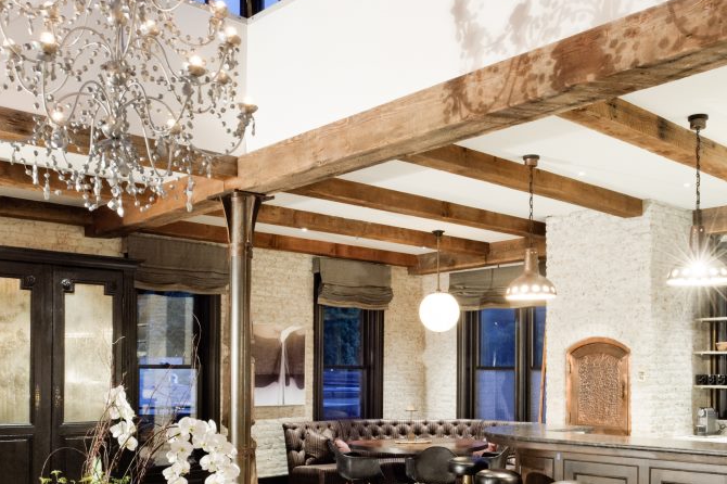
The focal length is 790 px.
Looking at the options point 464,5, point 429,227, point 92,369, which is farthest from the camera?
point 429,227

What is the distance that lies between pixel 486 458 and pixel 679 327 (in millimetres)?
2429

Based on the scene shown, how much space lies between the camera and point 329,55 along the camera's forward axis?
5.57 metres

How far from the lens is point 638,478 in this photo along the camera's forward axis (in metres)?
4.83

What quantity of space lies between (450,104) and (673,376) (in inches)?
168

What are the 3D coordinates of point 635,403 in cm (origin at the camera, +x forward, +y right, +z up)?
(719, 255, -152)

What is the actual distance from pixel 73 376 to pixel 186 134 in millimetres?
4472

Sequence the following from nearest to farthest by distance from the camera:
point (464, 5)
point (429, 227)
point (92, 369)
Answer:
1. point (464, 5)
2. point (92, 369)
3. point (429, 227)

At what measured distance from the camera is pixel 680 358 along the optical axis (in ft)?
24.4

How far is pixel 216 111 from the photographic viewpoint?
367cm

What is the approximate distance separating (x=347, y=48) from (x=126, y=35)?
204cm

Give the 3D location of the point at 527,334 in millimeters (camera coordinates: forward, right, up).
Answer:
(9940, 2104, -1208)

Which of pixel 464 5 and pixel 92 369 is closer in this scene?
pixel 464 5

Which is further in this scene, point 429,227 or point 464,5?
point 429,227

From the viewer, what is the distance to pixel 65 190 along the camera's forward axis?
6581 mm

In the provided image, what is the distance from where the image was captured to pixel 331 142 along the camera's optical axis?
5.27m

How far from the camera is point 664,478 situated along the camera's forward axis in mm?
4717

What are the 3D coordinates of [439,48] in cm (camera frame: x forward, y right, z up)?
(469, 45, 107)

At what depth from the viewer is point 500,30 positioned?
4.33m

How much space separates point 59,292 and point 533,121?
483 centimetres

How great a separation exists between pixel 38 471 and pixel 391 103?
473 cm

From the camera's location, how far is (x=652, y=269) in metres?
7.37
